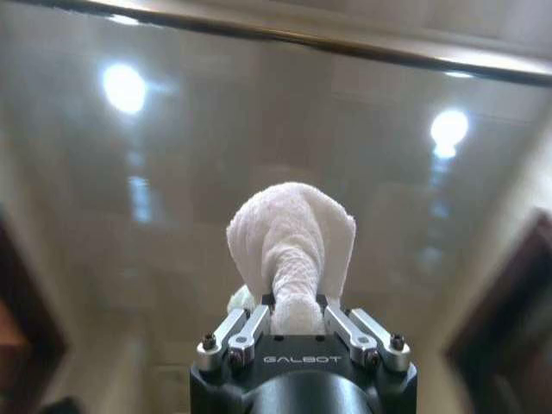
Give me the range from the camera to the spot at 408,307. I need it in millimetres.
1537mm, roughly.
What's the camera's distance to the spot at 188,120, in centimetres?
101.9cm, roughly.
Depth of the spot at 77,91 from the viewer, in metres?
The depth is 0.966m.
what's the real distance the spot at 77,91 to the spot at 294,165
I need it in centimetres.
roughly 80.3cm
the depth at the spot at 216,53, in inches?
The spot at 216,53 sits about 36.1in away.
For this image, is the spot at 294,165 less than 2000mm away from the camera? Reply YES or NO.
YES.
